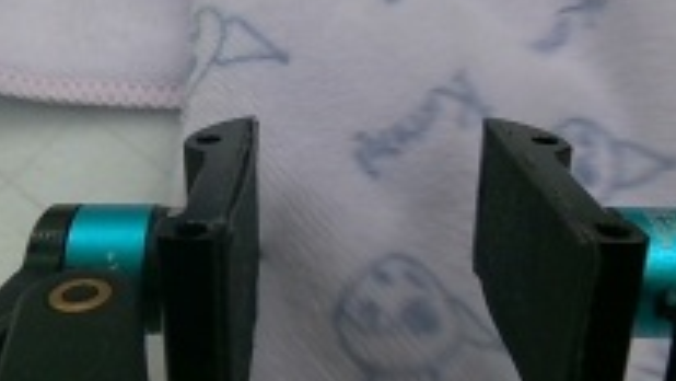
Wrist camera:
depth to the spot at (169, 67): 14 centimeters
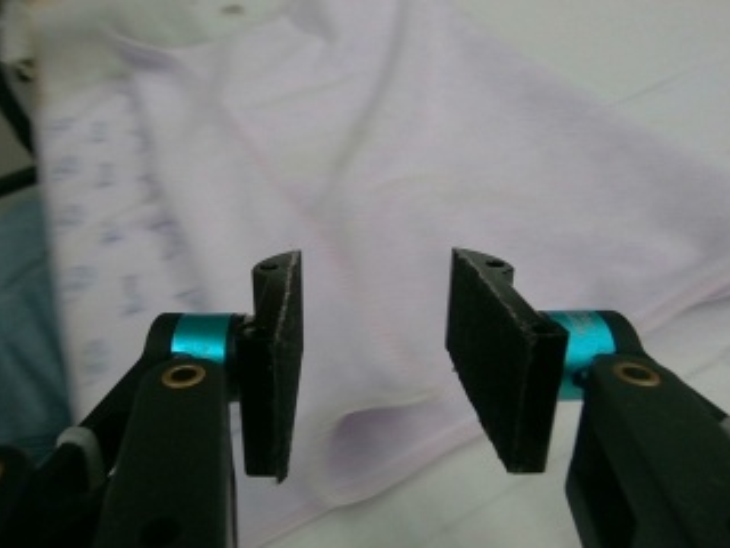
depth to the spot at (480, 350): 9 centimeters
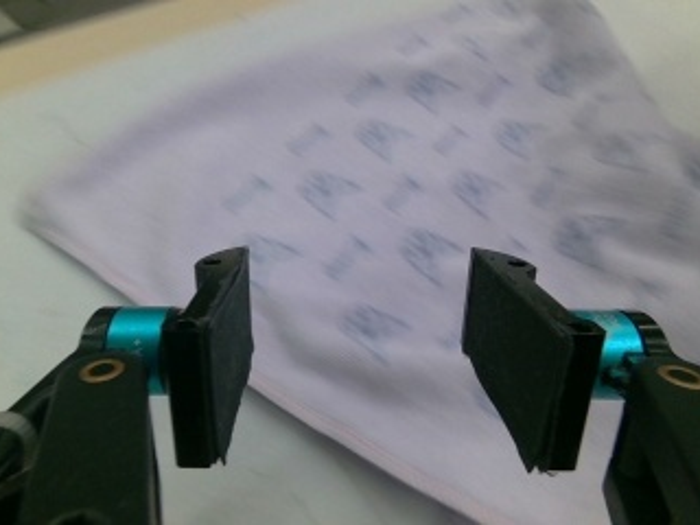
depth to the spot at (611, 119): 32 centimeters
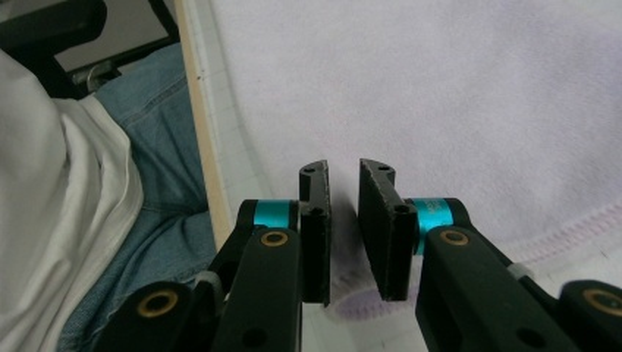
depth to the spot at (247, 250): 6 centimeters
